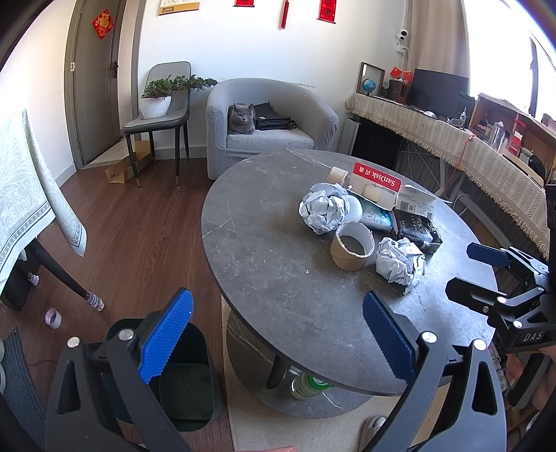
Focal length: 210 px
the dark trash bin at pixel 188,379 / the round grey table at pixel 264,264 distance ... 0.541 metres.
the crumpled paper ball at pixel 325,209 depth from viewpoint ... 0.210 metres.
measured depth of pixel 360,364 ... 0.123 metres.
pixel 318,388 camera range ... 0.287 metres.
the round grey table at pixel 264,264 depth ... 0.189 metres.
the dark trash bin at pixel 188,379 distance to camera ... 0.465 metres.
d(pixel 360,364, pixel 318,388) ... 0.238 metres.
